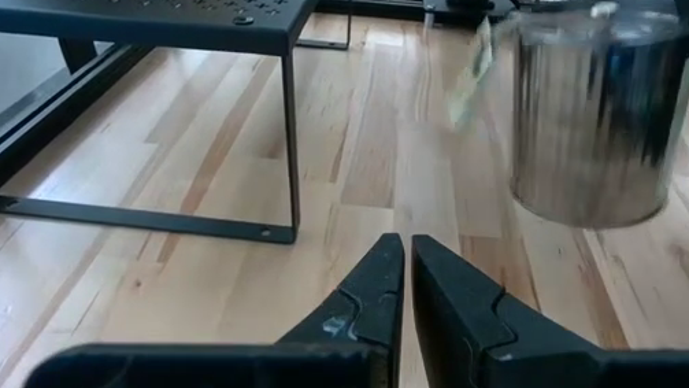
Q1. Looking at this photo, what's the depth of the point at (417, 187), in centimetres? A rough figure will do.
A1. 33 centimetres, roughly.

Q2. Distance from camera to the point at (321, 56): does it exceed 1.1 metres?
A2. No

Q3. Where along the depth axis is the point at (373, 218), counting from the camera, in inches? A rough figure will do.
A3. Roughly 12 inches from the viewpoint.

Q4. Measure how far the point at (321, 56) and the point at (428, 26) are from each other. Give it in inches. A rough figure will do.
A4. Around 7 inches, point to point.

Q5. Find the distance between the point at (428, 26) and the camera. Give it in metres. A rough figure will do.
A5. It's roughly 0.58 metres from the lens.

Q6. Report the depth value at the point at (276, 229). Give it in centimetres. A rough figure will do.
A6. The depth is 29 centimetres.

